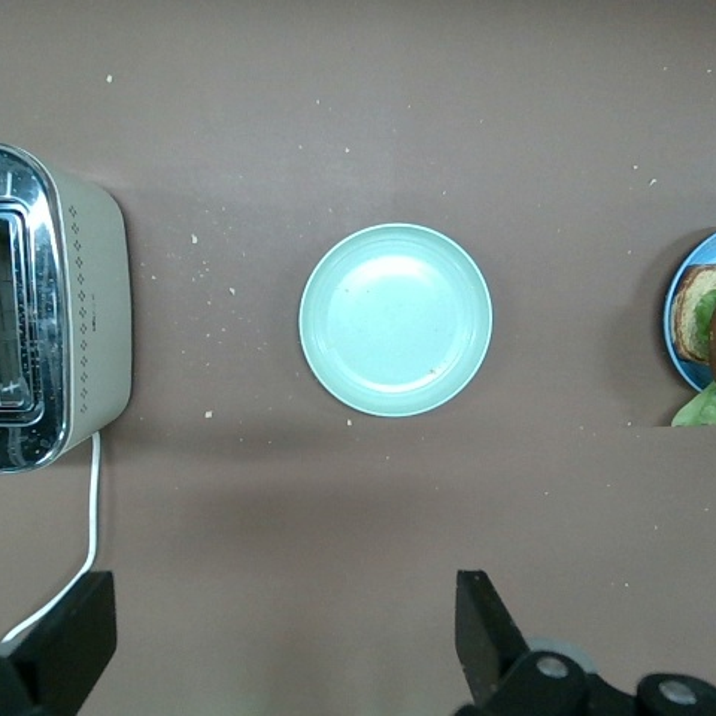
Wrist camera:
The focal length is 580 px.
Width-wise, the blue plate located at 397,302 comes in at 20 cm.
